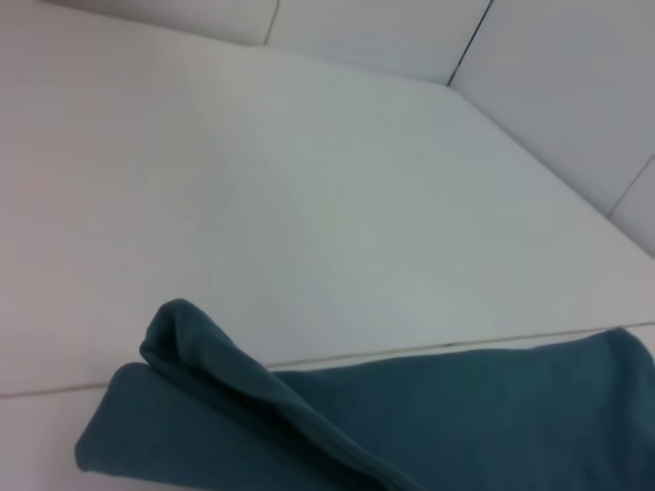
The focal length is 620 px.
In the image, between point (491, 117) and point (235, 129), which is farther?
point (491, 117)

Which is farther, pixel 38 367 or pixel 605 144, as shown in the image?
pixel 605 144

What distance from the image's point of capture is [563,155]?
95.6 centimetres

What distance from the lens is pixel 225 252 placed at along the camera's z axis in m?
0.486

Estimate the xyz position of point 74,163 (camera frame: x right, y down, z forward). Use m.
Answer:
(-0.197, -0.069, 0.504)

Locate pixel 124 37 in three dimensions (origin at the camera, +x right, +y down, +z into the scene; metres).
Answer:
(-0.234, -0.253, 0.749)

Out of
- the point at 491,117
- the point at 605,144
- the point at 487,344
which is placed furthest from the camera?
the point at 491,117

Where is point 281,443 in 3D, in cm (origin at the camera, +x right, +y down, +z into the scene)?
(-2.2, 10.8, 34.9)

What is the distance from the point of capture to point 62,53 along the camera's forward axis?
0.653 metres

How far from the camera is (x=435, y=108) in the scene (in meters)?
0.989

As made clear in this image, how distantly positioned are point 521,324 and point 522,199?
296mm

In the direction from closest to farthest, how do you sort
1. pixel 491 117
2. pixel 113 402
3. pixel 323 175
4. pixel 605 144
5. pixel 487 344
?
pixel 113 402
pixel 487 344
pixel 323 175
pixel 605 144
pixel 491 117

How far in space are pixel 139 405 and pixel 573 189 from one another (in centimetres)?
78.8

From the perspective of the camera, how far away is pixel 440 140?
88.4 centimetres

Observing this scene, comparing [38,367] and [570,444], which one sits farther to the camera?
[570,444]

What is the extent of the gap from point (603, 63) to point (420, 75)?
0.962 feet

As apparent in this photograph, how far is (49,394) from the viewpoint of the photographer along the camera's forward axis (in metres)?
0.331

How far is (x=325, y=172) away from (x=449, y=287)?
0.187 meters

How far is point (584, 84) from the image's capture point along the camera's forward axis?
3.037ft

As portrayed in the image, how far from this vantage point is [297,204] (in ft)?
1.930

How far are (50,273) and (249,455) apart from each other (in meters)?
0.175

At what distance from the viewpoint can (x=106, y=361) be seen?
36.1 cm

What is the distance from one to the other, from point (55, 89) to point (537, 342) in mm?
498
